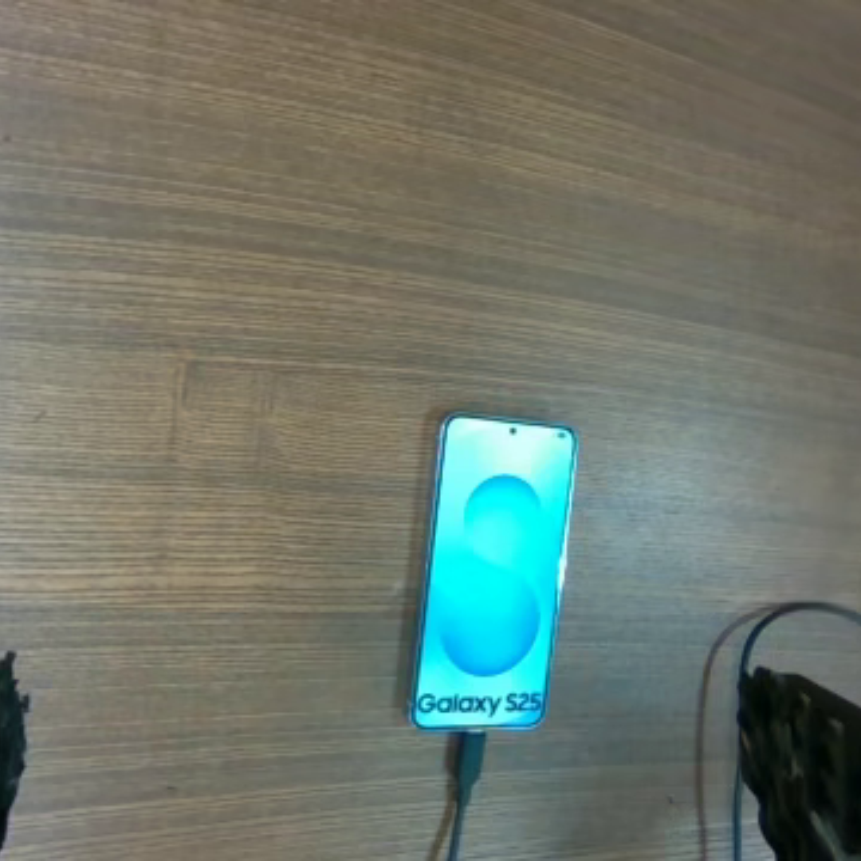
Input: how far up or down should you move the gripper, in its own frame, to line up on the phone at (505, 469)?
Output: 4.1 in down
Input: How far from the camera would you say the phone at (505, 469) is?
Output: 14.3 in
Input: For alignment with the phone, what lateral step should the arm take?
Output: 2.0 in right
